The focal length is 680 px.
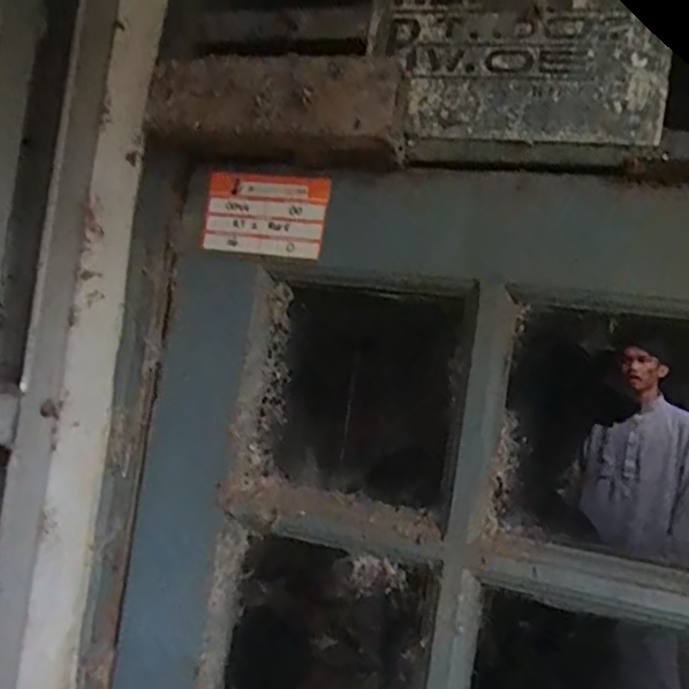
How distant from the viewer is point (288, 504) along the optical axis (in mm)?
499

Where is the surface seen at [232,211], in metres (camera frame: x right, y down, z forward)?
(-0.087, -0.103, 0.527)

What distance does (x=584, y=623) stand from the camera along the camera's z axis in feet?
1.433

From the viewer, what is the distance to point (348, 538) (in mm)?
480

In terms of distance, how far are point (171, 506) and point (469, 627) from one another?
0.784 feet

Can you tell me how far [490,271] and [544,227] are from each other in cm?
4.4

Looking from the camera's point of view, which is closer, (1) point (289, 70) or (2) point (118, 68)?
(1) point (289, 70)

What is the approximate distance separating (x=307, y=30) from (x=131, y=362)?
282mm

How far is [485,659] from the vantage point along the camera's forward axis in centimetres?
45.4

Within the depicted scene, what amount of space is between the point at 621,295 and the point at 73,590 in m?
0.459

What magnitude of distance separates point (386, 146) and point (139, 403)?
10.73 inches

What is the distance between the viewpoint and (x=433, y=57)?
46.7cm

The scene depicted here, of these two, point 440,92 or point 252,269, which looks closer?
point 440,92

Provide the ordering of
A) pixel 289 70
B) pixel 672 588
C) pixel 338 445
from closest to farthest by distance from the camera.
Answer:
pixel 672 588, pixel 289 70, pixel 338 445

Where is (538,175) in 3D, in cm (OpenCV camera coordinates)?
(12.6, -10.9, 44.0)

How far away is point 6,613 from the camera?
0.523 metres

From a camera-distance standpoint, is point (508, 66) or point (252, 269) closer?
point (508, 66)

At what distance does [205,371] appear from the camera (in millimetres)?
530

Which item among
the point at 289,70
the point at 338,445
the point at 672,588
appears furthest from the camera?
the point at 338,445

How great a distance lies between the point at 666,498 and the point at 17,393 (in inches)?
17.99

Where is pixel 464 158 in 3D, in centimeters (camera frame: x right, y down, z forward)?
(8.1, -12.6, 46.0)

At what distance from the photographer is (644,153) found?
420 millimetres

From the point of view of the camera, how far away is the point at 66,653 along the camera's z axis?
1.756ft
